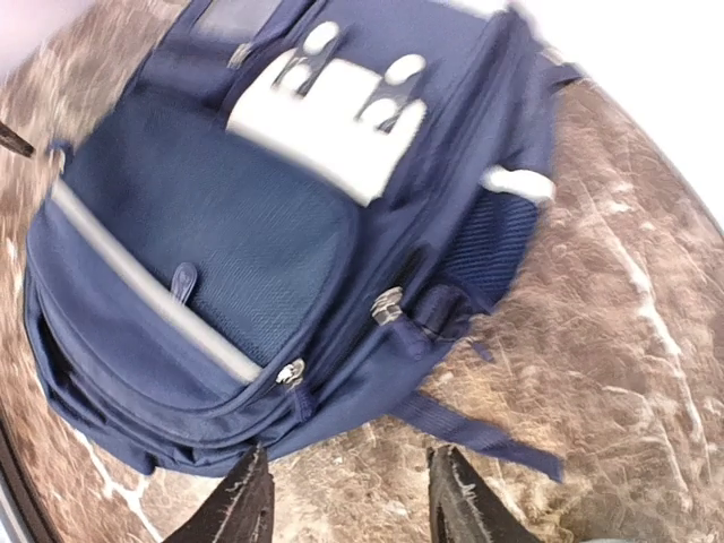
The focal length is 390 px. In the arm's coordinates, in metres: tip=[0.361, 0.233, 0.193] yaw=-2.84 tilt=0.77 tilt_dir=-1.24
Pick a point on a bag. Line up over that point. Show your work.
Bag: pixel (225, 249)
Spot straight below the gripper: (362, 430)
Gap right in the image ≈ -0.069 m
Gap up in the image ≈ 0.093 m
Image right, in the arm's axes = (cos(yaw), sin(yaw)) = (cos(-2.84), sin(-2.84)) = (-0.955, -0.297)
Image up, in the arm's axes = (-sin(yaw), cos(yaw)) = (0.297, -0.955)
Move = gap right × image right + gap up × image up = -0.069 × (-0.955, -0.297) + 0.093 × (0.297, -0.955) = (0.094, -0.068) m
New position = tip + move = (0.361, 0.233) + (0.094, -0.068) = (0.455, 0.165) m
Length of the move = √(0.094² + (-0.068)²) = 0.116 m
Lined up before moving (within 0.02 m)? 0.116 ≥ 0.02, so no
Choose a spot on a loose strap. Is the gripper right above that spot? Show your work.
Loose strap: pixel (475, 430)
Spot straight below the gripper: (362, 430)
Gap right in the image ≈ 0.080 m
Gap up in the image ≈ -0.008 m
Image right, in the arm's axes = (cos(yaw), sin(yaw)) = (cos(-2.84), sin(-2.84)) = (-0.955, -0.297)
Image up, in the arm's axes = (-sin(yaw), cos(yaw)) = (0.297, -0.955)
Move = gap right × image right + gap up × image up = 0.080 × (-0.955, -0.297) + (-0.008) × (0.297, -0.955) = (-0.079, -0.016) m
New position = tip + move = (0.361, 0.233) + (-0.079, -0.016) = (0.282, 0.217) m
Length of the move = √((-0.079)² + (-0.016)²) = 0.081 m
Lined up (within 0.02 m)? 0.081 ≥ 0.02, so no
